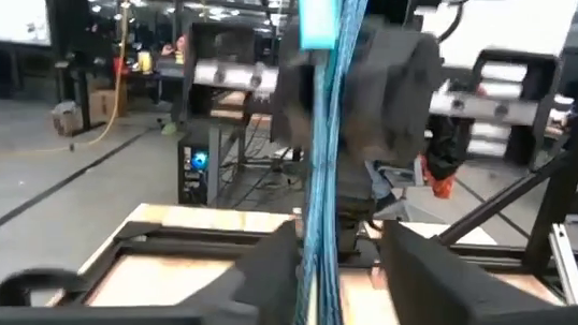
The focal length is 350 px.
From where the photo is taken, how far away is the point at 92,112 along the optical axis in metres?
4.32

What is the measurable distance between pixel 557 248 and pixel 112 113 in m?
4.68

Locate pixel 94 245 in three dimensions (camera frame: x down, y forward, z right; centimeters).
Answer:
(47.9, 203.8, -112.2)

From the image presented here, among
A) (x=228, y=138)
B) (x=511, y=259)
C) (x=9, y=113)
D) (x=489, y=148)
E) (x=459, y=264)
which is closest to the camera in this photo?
(x=459, y=264)

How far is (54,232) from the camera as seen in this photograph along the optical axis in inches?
83.91

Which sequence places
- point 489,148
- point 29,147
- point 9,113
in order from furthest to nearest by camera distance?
point 9,113
point 29,147
point 489,148

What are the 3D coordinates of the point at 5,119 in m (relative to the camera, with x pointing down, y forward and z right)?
(-0.500, 4.260, -3.322)

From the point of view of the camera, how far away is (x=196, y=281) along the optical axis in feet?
1.70

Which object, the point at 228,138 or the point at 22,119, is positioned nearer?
the point at 228,138

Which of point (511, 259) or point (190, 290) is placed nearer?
point (190, 290)

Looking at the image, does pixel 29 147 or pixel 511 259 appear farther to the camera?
pixel 29 147

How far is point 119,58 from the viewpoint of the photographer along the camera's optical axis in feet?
12.45

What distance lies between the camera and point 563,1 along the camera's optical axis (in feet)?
10.92

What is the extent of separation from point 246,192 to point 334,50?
2466 mm

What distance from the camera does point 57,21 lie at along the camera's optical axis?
392.3 cm

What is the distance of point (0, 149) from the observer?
11.050 feet

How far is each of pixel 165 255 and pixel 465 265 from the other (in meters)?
0.57

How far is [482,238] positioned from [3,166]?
3613 mm

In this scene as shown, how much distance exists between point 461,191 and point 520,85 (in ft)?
11.97

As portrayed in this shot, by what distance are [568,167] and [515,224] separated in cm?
280.9

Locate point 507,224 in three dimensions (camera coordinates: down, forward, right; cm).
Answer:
(53.3, 284.6, 187.3)

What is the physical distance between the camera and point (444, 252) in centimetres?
7.8

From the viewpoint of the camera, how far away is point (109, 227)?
2.22 m
